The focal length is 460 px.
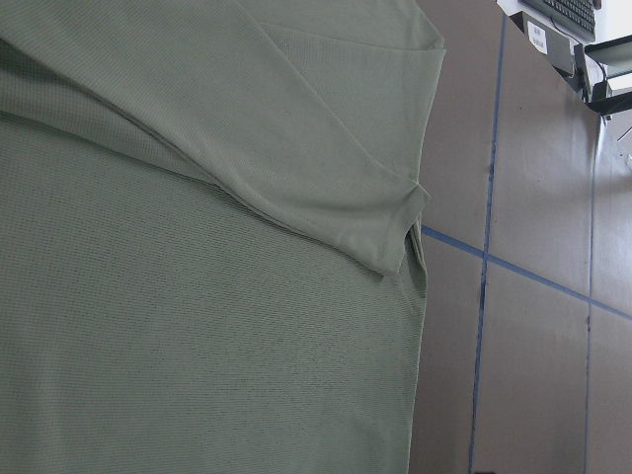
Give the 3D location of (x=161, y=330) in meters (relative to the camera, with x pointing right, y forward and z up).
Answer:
(-0.113, 0.335, -0.066)

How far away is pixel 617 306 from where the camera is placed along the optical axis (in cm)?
100.7

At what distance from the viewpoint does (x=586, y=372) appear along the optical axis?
0.866m

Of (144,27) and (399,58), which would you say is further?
(399,58)

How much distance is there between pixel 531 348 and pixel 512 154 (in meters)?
0.307

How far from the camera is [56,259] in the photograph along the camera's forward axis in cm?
29.3

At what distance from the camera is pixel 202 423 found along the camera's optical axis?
1.152ft

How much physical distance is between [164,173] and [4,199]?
4.09 inches

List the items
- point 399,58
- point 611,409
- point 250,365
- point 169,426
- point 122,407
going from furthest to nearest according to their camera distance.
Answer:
point 611,409 → point 399,58 → point 250,365 → point 169,426 → point 122,407

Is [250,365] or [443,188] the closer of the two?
[250,365]

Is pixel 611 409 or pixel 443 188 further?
pixel 611 409

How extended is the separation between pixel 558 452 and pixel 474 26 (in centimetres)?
69.9

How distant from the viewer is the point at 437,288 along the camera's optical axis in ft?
1.864

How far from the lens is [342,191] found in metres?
0.458

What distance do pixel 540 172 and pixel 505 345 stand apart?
0.312 m

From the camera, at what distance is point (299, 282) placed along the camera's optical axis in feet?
1.386

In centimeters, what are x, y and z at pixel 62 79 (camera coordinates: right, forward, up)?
(-16.3, 29.3, 10.3)

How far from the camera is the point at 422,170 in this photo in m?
0.563

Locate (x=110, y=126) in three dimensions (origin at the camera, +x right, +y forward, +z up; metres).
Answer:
(-0.140, 0.311, 0.077)

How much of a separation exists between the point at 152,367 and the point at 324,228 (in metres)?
0.196

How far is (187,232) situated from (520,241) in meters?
0.559

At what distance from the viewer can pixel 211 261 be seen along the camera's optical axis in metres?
0.365

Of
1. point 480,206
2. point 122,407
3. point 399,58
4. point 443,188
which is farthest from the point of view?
point 480,206
